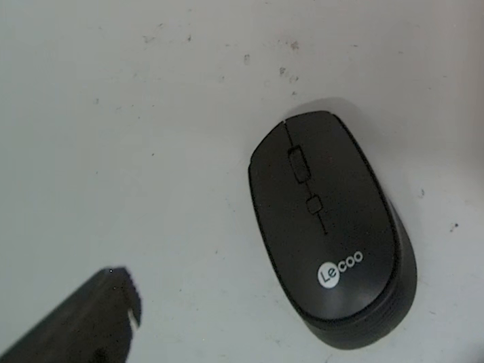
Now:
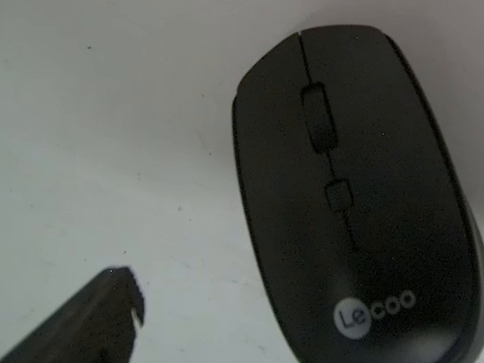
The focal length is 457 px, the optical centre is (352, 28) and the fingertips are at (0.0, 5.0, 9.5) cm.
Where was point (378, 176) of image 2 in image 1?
[335, 190]
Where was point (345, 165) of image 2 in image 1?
[316, 188]
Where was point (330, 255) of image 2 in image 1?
[312, 239]
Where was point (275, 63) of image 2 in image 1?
[271, 140]
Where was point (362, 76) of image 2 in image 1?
[321, 138]
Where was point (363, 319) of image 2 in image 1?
[334, 273]
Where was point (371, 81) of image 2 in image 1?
[327, 140]
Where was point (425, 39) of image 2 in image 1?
[357, 115]
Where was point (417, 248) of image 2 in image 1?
[361, 226]
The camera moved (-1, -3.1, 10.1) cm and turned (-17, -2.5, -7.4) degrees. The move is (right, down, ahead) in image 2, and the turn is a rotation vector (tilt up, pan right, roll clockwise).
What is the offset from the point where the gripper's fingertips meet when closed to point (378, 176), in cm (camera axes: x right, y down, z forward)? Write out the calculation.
Match in image 1: (335, 190)
Lens distortion: small
With the camera's turn undone = (335, 190) rotated by (17, 2.5, 7.4) degrees = (344, 46)
Parallax in y = 46 − 176 = -130 px
Pixels from centre = 46 − 28 = 18 px
Depth = (focal length × move down − pixels from centre × move ahead) ÷ parallax = (457 × (-3.1) − 18 × 10.1) ÷ (-130) = (-1416.7 − 181.8) ÷ (-130) = -1598.5 ÷ (-130) = 12.3 cm
Right of the camera ≈ 0.7 cm
Down from the camera ≈ 3.7 cm
From the fingertips = (right, down, depth) − fingertips = (0.7, 3.7, 12.3) − (0.0, 5.0, 9.5) = (0.7, -1.3, 2.8) cm
Between the fingers? no
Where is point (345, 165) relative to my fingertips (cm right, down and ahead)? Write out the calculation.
Match in image 1: (316, 188)
Lens distortion: small
With the camera's turn undone = (316, 188) rotated by (17, 2.5, 7.4) degrees = (327, 42)
Parallax in y = 42 − 165 = -123 px
Pixels from centre = 42 − 28 = 14 px
Depth = (focal length × move down − pixels from centre × move ahead) ÷ parallax = (457 × (-3.1) − 14 × 10.1) ÷ (-123) = (-1416.7 − 141.4) ÷ (-123) = -1558.1 ÷ (-123) = 12.7 cm
Right of the camera ≈ -0.2 cm
Down from the camera ≈ 3.6 cm
From the fingertips = (right, down, depth) − fingertips = (-0.2, 3.6, 12.7) − (0.0, 5.0, 9.5) = (-0.2, -1.4, 3.2) cm
Between the fingers? no
